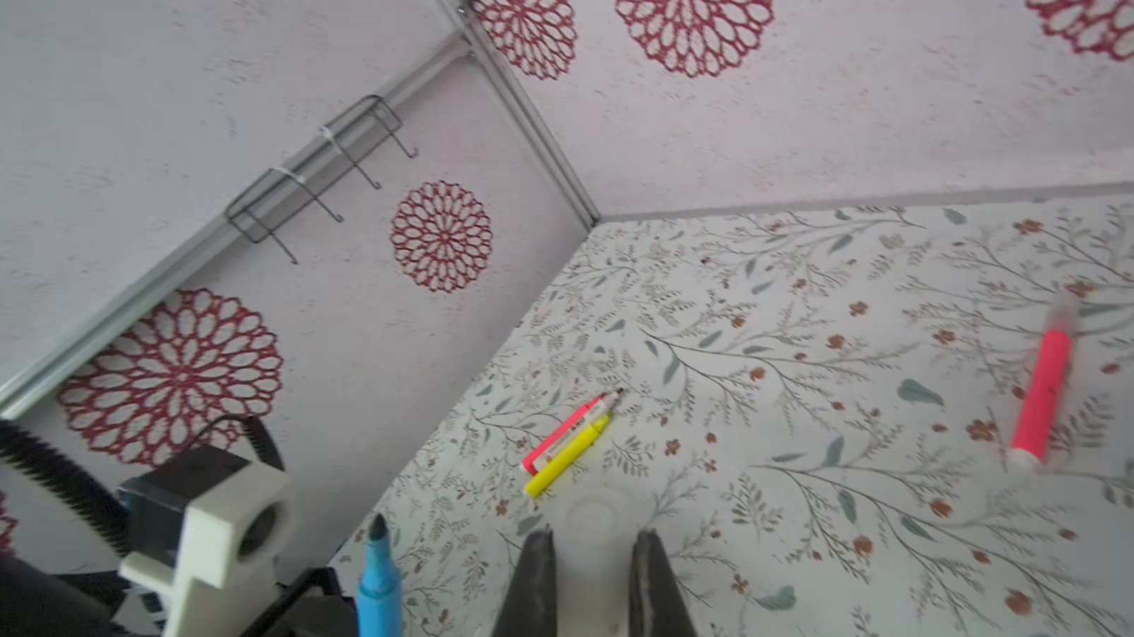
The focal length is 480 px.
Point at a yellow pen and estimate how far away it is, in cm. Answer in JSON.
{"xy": [540, 482], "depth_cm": 50.0}
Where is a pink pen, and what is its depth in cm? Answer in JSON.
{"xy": [1060, 325], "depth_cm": 33.1}
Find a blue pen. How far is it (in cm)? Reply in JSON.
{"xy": [380, 585], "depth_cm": 16.6}
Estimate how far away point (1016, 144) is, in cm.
44.6
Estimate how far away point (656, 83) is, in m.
0.642
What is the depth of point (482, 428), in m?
0.645
